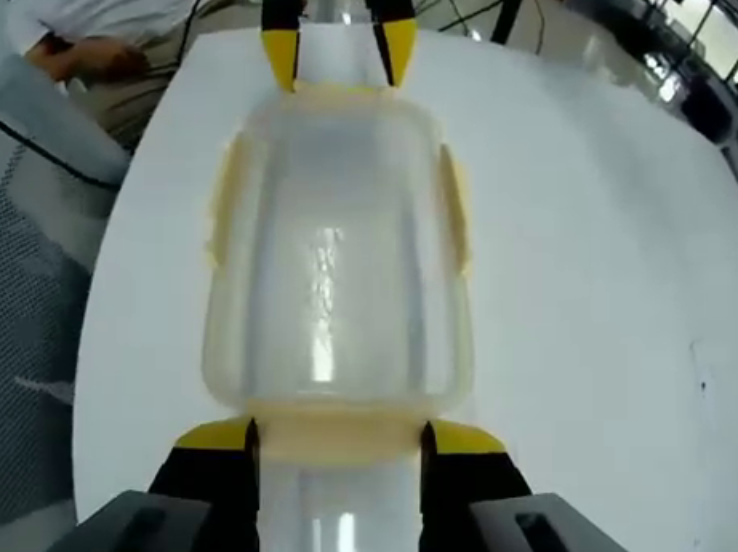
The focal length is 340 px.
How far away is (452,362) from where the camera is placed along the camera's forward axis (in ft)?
0.658

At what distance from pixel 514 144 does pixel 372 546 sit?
1.158 feet

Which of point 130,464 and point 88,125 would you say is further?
point 88,125

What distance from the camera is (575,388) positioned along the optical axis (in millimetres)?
209

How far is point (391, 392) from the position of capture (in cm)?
18.4

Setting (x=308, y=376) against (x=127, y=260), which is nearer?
(x=308, y=376)

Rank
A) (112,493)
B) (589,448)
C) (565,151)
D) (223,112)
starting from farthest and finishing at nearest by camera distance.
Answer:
(565,151)
(223,112)
(589,448)
(112,493)

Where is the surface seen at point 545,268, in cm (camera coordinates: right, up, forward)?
(14.1, 0.6, 24.5)

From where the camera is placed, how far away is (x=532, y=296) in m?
0.233

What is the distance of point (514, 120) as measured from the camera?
0.314 m

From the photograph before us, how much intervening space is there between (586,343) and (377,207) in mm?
193

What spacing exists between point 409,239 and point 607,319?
0.189 metres

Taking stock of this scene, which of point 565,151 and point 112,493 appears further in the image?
point 565,151

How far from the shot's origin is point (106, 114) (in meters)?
0.466

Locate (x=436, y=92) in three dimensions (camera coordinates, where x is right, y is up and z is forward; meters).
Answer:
(0.075, 0.193, 0.316)

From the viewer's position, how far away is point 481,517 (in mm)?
56

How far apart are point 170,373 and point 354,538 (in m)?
0.156

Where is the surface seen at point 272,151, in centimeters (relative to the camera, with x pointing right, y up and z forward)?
(-6.6, 8.8, 21.9)

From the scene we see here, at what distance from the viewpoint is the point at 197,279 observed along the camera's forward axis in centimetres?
21.2

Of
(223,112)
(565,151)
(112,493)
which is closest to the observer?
(112,493)

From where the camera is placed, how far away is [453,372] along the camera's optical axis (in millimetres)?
200

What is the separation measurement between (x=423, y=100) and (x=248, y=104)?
17.3 cm

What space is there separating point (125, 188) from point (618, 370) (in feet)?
1.478
